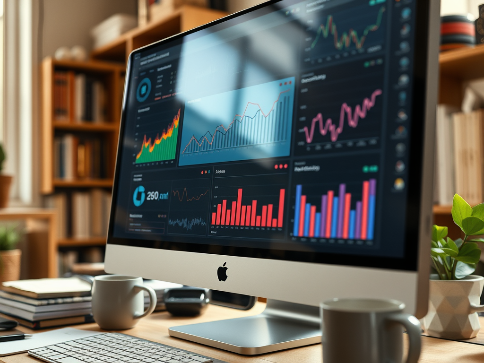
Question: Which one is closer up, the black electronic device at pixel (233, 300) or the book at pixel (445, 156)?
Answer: the black electronic device

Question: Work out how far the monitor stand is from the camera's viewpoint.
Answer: 1.16 meters

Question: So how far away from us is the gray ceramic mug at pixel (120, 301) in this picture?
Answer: 1.22 meters

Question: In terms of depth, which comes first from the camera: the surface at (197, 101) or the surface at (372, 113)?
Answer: the surface at (372, 113)

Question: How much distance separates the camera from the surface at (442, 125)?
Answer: 1.84 meters

